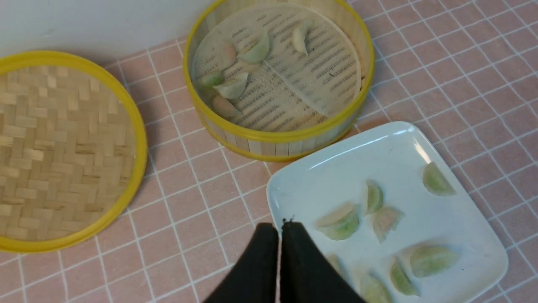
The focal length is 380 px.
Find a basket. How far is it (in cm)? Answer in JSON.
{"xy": [266, 143], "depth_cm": 47.7}
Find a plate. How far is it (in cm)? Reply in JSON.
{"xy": [385, 155], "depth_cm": 52.2}
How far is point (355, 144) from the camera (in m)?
0.52
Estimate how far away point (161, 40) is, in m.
0.61
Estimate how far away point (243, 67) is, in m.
0.55
